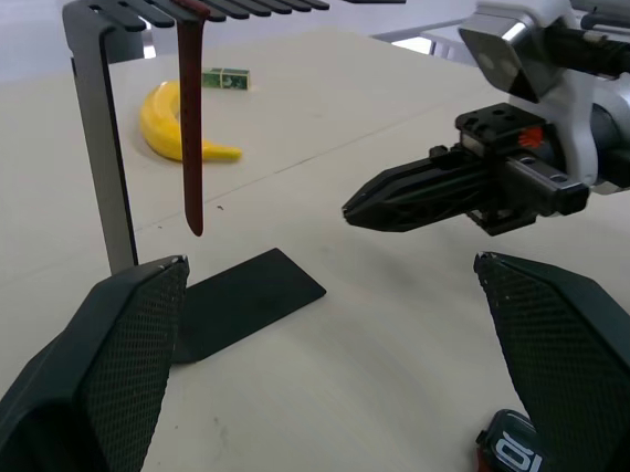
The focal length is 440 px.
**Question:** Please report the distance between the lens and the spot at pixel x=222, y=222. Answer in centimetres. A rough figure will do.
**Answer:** Maybe 33 cm.

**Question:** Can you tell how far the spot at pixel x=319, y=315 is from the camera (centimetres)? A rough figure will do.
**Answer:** The camera is 26 cm from the spot at pixel x=319, y=315.

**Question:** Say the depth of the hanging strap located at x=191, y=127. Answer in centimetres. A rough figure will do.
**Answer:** Estimated at 18 cm.

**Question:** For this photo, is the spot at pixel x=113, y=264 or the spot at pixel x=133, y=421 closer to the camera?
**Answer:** The spot at pixel x=133, y=421.

